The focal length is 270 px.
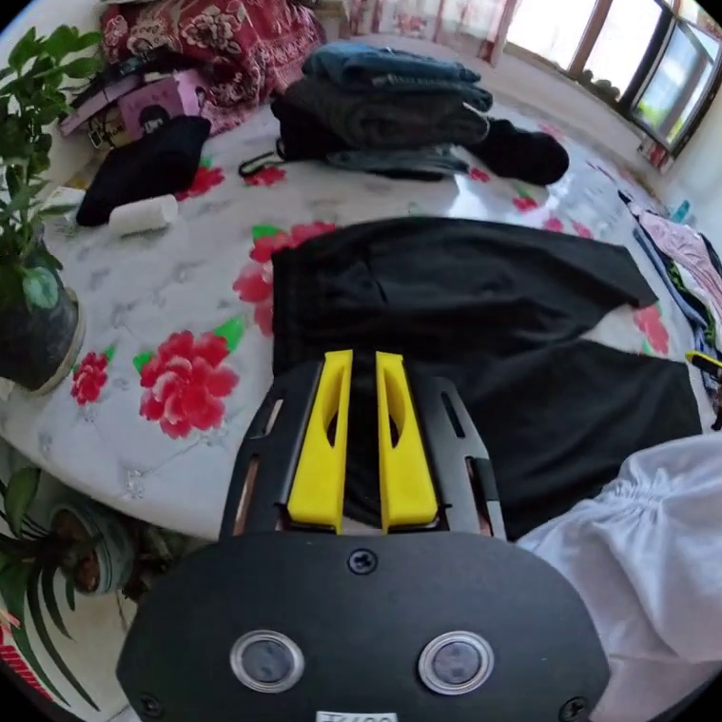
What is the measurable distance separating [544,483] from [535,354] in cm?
18.4

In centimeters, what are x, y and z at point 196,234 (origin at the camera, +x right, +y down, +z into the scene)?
(-30.3, -22.8, 40.3)

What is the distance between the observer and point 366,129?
38.7 centimetres

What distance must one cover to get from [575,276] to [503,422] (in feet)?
1.257

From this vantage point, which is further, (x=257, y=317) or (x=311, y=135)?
(x=311, y=135)

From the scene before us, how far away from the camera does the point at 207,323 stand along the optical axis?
34.2 centimetres

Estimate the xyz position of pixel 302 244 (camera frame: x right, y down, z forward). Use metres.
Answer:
(-0.087, -0.172, 0.372)

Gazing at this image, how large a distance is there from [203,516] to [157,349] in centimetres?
23.4

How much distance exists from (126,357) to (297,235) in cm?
33.5

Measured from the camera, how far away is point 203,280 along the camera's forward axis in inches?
14.49

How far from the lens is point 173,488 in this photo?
0.251m

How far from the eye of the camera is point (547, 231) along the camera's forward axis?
0.504 m

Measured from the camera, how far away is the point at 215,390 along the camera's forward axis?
30.7cm

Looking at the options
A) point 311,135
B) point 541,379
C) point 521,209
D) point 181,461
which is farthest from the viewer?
point 521,209

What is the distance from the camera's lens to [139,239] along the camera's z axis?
1.292 feet

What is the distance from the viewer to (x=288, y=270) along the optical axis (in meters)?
0.356

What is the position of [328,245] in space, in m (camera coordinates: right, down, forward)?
(-0.049, -0.170, 0.374)

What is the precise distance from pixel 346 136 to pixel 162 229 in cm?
40.1

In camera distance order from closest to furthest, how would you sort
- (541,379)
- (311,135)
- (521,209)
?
1. (541,379)
2. (311,135)
3. (521,209)

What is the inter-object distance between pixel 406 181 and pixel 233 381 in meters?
0.541

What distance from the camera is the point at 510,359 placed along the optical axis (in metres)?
0.340

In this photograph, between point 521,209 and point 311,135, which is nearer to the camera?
point 311,135
